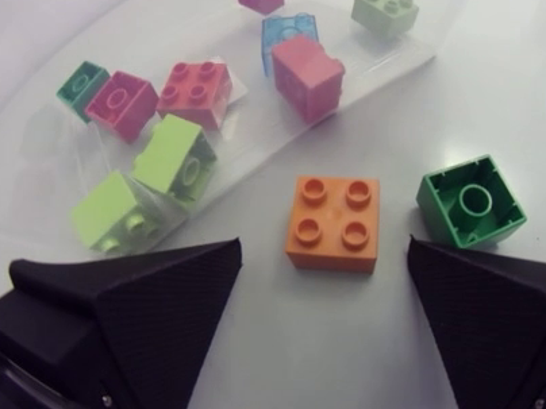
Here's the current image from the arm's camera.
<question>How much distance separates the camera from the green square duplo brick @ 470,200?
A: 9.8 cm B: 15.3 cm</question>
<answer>A: 9.8 cm</answer>
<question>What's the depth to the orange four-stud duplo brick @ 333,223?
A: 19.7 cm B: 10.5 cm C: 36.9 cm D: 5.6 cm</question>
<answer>B: 10.5 cm</answer>
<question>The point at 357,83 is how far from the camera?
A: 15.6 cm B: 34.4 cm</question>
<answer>A: 15.6 cm</answer>
